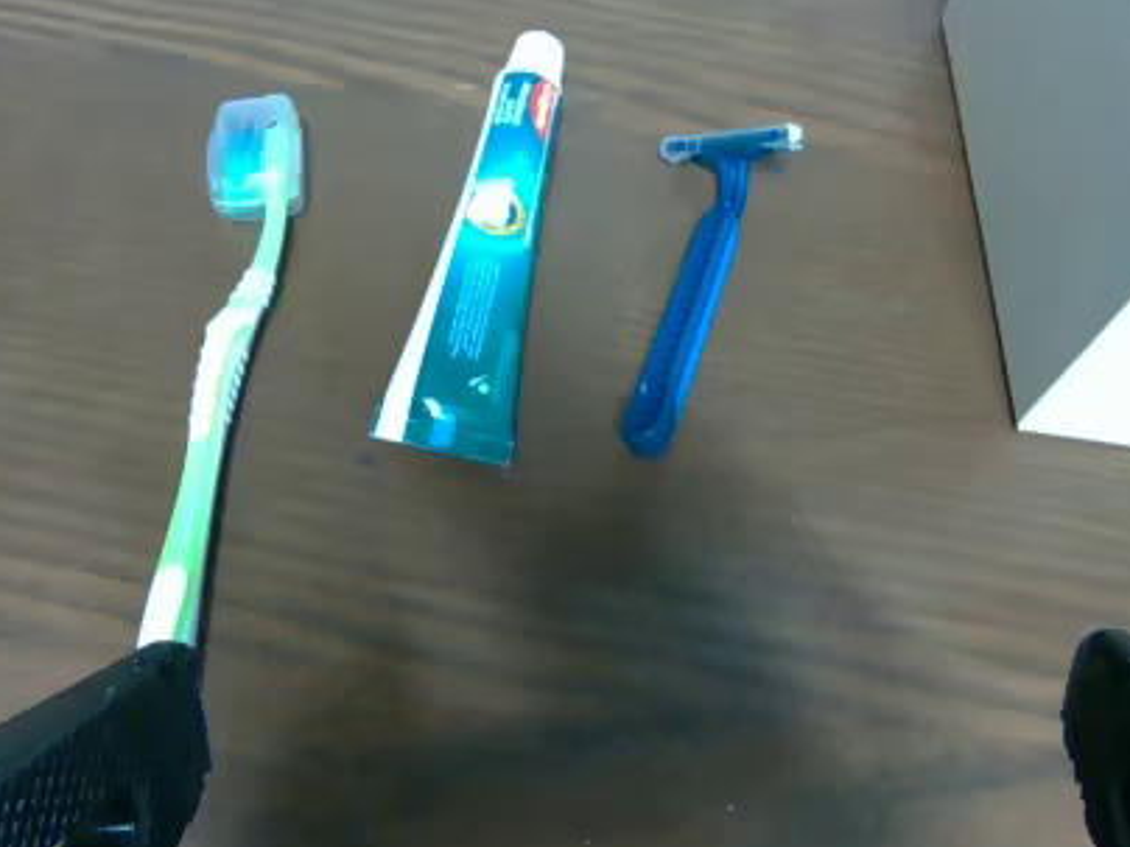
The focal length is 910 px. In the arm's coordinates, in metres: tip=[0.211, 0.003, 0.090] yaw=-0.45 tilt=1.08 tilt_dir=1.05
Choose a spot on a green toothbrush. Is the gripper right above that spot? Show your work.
Green toothbrush: at (255, 141)
Spot straight below the gripper: (542, 837)
Gap right in the image ≈ -0.092 m
Gap up in the image ≈ 0.172 m
Image right, in the arm's axes = (cos(yaw), sin(yaw)) = (cos(-0.45), sin(-0.45)) = (0.900, -0.435)
Image up, in the arm's axes = (-sin(yaw), cos(yaw)) = (0.435, 0.900)
Move = gap right × image right + gap up × image up = -0.092 × (0.900, -0.435) + 0.172 × (0.435, 0.900) = (-0.008, 0.195) m
Target = tip + move = (0.211, 0.003) + (-0.008, 0.195) = (0.203, 0.198) m
Length of the move = √((-0.008)² + 0.195²) = 0.195 m
Lined up (within 0.02 m)? 0.195 ≥ 0.02, so no
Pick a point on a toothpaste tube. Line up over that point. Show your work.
Toothpaste tube: at (448, 409)
Spot straight below the gripper: (542, 837)
Gap right in the image ≈ -0.028 m
Gap up in the image ≈ 0.091 m
Image right, in the arm's axes = (cos(yaw), sin(yaw)) = (cos(-0.45), sin(-0.45)) = (0.900, -0.435)
Image up, in the arm's axes = (-sin(yaw), cos(yaw)) = (0.435, 0.900)
Move = gap right × image right + gap up × image up = -0.028 × (0.900, -0.435) + 0.091 × (0.435, 0.900) = (0.014, 0.094) m
Target = tip + move = (0.211, 0.003) + (0.014, 0.094) = (0.225, 0.097) m
Length of the move = √(0.014² + 0.094²) = 0.095 m
Lined up to begin with (within 0.02 m)? 0.095 ≥ 0.02, so no
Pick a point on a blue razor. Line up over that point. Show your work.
Blue razor: at (720, 152)
Spot straight below the gripper: (542, 837)
Gap right in the image ≈ 0.044 m
Gap up in the image ≈ 0.194 m
Image right, in the arm's axes = (cos(yaw), sin(yaw)) = (cos(-0.45), sin(-0.45)) = (0.900, -0.435)
Image up, in the arm's axes = (-sin(yaw), cos(yaw)) = (0.435, 0.900)
Move = gap right × image right + gap up × image up = 0.044 × (0.900, -0.435) + 0.194 × (0.435, 0.900) = (0.124, 0.155) m
Target = tip + move = (0.211, 0.003) + (0.124, 0.155) = (0.335, 0.158) m
Length of the move = √(0.124² + 0.155²) = 0.198 m
Lined up to begin with (within 0.02 m)? 0.198 ≥ 0.02, so no
